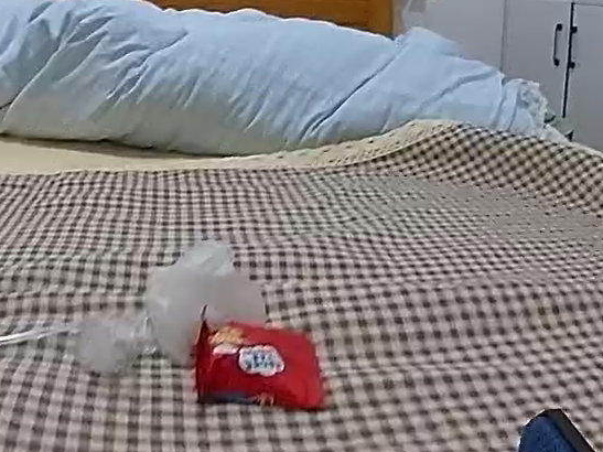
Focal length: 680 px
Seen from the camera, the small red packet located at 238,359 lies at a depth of 39.0 centimetres.
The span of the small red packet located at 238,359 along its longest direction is 7.5 centimetres.
